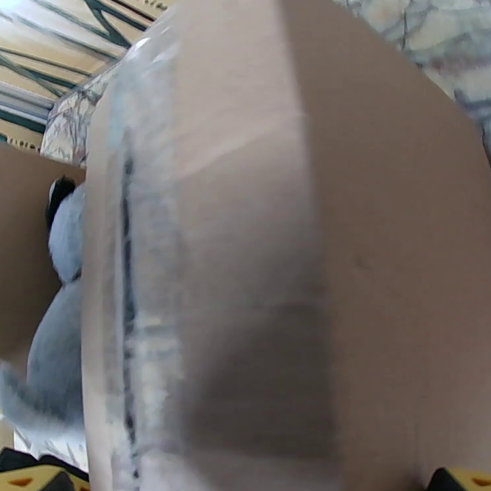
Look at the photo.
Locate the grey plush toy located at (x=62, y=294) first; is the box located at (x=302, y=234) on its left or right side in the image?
Right
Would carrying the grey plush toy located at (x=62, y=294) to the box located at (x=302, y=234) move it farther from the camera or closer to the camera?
Closer
